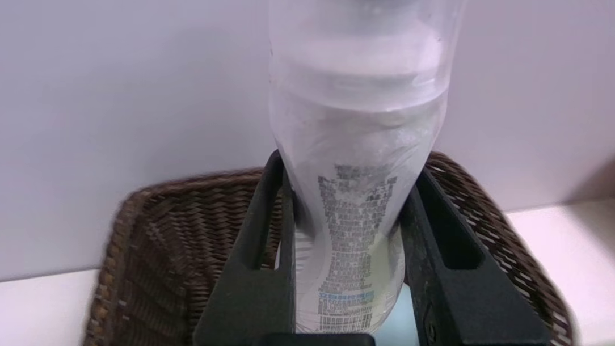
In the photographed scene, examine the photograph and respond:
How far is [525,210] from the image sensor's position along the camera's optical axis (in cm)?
44.2

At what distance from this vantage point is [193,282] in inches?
13.71

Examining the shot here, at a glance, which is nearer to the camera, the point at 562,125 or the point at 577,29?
the point at 577,29

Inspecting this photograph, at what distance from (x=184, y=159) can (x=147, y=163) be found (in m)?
0.03

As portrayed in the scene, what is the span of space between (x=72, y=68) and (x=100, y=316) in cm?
16.3

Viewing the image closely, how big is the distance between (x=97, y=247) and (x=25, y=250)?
6.1 cm

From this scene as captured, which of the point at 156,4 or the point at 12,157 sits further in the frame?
the point at 12,157

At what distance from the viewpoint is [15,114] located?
10.21 inches

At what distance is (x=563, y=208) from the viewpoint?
0.44 meters

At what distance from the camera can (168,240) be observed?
0.33 m

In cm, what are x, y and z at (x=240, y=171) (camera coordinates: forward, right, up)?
(32.4, -5.8, 0.2)

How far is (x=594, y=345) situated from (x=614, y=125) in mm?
227

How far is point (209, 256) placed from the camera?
0.35 meters

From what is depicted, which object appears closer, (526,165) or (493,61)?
(493,61)

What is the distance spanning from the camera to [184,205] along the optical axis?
315mm

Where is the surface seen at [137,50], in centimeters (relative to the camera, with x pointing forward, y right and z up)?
(24.6, -11.4, 8.2)

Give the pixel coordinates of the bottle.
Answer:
[357, 151]

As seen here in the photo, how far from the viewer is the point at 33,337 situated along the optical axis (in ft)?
1.06
